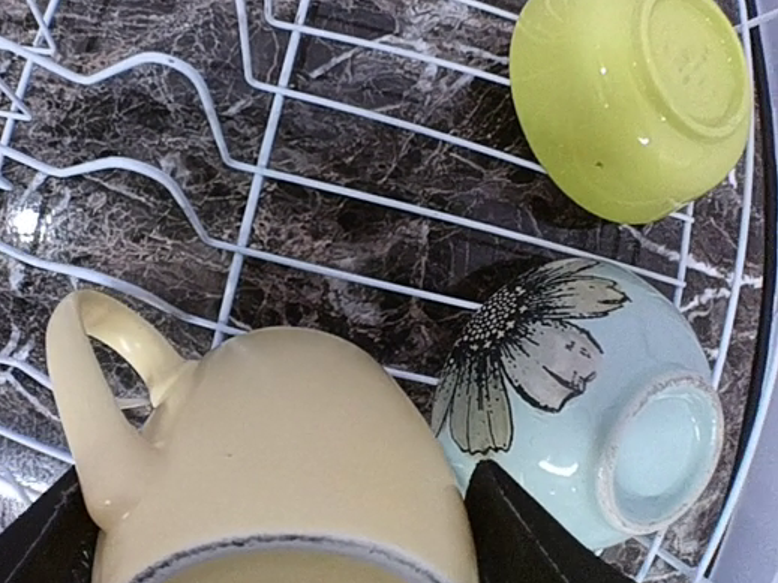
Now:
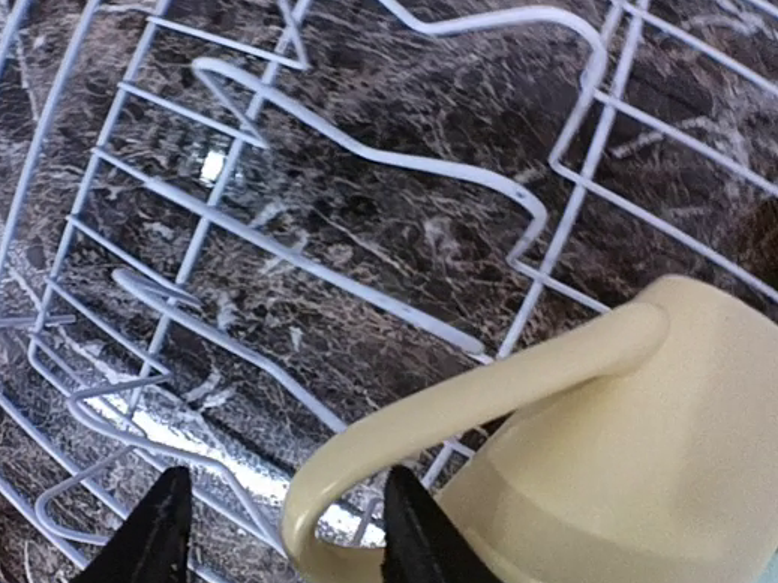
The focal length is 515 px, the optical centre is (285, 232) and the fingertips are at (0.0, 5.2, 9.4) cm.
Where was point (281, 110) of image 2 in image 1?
[39, 95]
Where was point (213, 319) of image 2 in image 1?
[6, 282]
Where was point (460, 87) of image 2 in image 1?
[177, 50]
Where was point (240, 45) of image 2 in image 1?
[6, 46]
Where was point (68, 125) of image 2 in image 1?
out of view
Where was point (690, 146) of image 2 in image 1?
[377, 49]
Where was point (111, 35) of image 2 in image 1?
out of view
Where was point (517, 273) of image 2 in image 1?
[242, 182]
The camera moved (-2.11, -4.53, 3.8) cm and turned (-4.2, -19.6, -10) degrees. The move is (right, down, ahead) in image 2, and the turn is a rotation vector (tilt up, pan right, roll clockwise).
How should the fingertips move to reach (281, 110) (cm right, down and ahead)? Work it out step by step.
Same point in image 1: (39, 95)
Lens distortion: too large to triangulate
Depth ≈ 19.6 cm
Right of the camera ≈ -0.2 cm
Down from the camera ≈ -4.8 cm
Offset = (right, down, depth) − fingertips = (-0.2, -4.8, 19.6) − (0.0, 5.2, 9.4) = (-0.2, -10.0, 10.2) cm
Between the fingers? no
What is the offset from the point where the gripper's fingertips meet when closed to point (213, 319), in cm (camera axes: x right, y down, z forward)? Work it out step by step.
Same point in image 1: (6, 282)
Lens distortion: large, but it mostly cancels out here
Without the rotation = (6, 282) rotated by (4.2, 19.6, 10) degrees = (204, 211)
Disparity in y = 211 − 319 = -108 px
Pixels from centre = 211 − 232 = -21 px
Depth = (focal length × move down − pixels from centre × move ahead) ÷ disparity = (515 × (-4.53) − (-21) × 3.8) ÷ (-108) = (-2332.95 − (-79.8)) ÷ (-108) = -2253.15 ÷ (-108) = 20.9 cm
Right of the camera = (x − centre x) × depth ÷ focal length = (213 − 285) × 20.9 ÷ 515 = -2.9 cm
Down from the camera = (y − centre y) × depth ÷ focal length = (319 − 232) × 20.9 ÷ 515 = 3.5 cm
Offset = (right, down, depth) − fingertips = (-2.9, 3.5, 20.9) − (0.0, 5.2, 9.4) = (-2.9, -1.7, 11.5) cm
Between the fingers? no
